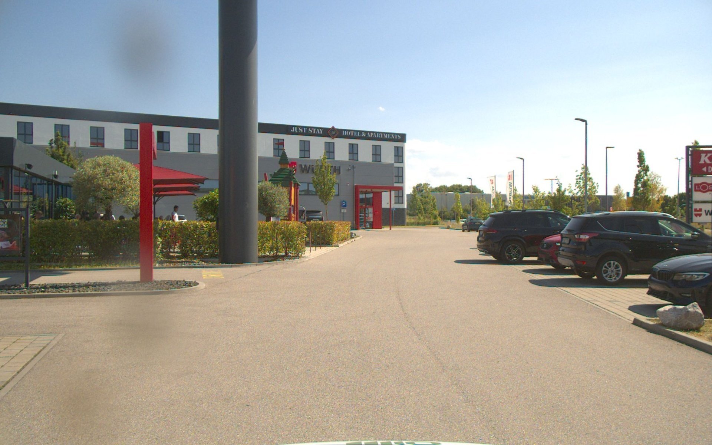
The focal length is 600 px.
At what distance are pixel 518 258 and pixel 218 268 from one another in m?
10.00

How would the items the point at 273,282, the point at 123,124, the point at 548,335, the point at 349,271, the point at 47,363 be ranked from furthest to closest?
the point at 123,124
the point at 349,271
the point at 273,282
the point at 548,335
the point at 47,363

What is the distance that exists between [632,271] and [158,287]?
430 inches

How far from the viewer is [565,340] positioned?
25.4 ft

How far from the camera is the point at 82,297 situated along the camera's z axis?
1114cm

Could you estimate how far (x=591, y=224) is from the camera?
1461 centimetres

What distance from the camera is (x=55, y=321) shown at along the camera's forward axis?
28.5 feet

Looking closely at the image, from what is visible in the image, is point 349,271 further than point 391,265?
No

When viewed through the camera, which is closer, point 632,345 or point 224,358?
point 224,358

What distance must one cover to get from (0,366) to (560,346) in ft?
20.5

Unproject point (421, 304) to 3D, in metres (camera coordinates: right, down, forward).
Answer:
(1.09, 1.48, 10.88)

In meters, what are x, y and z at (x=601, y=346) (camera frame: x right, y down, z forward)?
(2.93, 1.49, 7.32)

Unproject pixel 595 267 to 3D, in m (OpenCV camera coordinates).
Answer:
(5.78, 1.16, 14.85)

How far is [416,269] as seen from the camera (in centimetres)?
1717

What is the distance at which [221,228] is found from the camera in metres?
18.6

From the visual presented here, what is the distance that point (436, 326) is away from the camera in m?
8.64

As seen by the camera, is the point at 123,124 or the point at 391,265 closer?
the point at 391,265

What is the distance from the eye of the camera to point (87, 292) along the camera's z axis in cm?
1138

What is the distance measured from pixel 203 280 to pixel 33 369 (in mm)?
7906

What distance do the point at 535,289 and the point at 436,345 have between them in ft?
21.1

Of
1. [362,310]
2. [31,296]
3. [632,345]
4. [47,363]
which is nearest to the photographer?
[47,363]

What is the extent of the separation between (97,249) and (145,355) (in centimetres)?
1212

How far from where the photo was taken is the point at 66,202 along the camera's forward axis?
27043 mm
